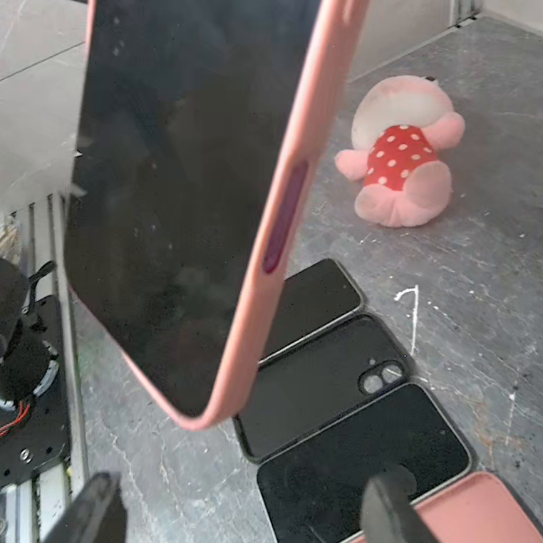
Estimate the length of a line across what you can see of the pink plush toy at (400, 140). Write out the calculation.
Real span ≈ 16.3 cm
Edges: (383, 225), (413, 76)
Span in the image = √((413 − 383)² + (225 − 76)²) = 152 px
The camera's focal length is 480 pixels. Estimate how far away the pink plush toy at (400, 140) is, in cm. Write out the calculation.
Distance from the camera = focal length × real span / span in the image = 480 × 16.3 / 152 = 51.5 cm
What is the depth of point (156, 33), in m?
0.102
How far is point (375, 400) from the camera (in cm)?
38.1
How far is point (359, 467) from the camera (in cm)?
35.2
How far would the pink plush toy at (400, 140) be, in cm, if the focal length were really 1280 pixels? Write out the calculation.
Distance from the camera = focal length × real span / span in the image = 1280 × 16.3 / 152 = 137.3 cm
